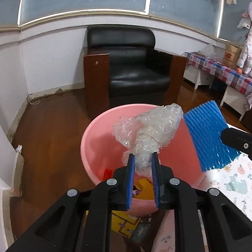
Question: between the pink basin at (100,140) and the spot at pixel (134,47) which is further from camera
Answer: the spot at pixel (134,47)

Question: Along the viewing direction, how far away is the spot at pixel (177,50)?
Answer: 1.646 m

Question: Say which is more distant from the camera: the spot at pixel (246,97) or the spot at pixel (181,209).
Answer: the spot at pixel (246,97)

Question: How far away does the spot at pixel (139,200) sit from the point where this was shot?
Answer: 0.136 m

Question: I'd like the distance from the camera to the spot at pixel (95,19).
Answer: 1.057 m

Question: The spot at pixel (209,181) — depth?
Answer: 0.176 m

